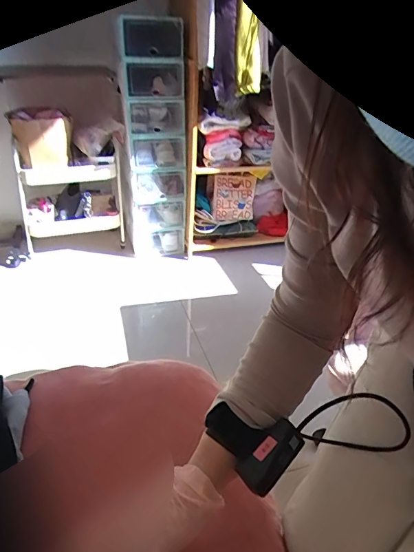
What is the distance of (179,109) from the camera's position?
171.6cm

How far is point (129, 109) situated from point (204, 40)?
39.6cm

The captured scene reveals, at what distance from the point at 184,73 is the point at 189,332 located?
1127 mm

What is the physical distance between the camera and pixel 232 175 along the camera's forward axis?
6.248 ft

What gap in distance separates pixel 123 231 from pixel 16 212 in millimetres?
769

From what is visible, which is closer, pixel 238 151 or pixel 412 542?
pixel 412 542

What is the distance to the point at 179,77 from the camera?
162.4cm

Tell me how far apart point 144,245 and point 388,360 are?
1.548 m

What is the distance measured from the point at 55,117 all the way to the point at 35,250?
0.559m

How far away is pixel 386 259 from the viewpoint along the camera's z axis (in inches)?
9.67

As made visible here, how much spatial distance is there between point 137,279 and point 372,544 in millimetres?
1674

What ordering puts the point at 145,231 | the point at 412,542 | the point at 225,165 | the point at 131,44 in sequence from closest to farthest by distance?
the point at 412,542 → the point at 131,44 → the point at 225,165 → the point at 145,231

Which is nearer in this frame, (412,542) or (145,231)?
(412,542)

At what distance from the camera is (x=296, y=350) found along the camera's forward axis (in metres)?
0.450

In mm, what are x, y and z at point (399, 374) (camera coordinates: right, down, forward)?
(222, 113, 485)

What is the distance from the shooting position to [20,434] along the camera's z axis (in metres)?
0.541

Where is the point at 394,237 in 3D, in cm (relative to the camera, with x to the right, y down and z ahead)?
(10.7, -2.2, 24.1)

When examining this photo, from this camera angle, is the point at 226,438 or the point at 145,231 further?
the point at 145,231

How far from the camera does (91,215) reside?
1.784 meters

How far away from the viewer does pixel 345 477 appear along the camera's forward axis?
48.2 centimetres

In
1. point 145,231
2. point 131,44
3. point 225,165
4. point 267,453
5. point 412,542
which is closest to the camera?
point 267,453

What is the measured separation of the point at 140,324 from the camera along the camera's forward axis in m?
1.877

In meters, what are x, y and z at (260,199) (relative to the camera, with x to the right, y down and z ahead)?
(0.249, -0.358, 1.966)
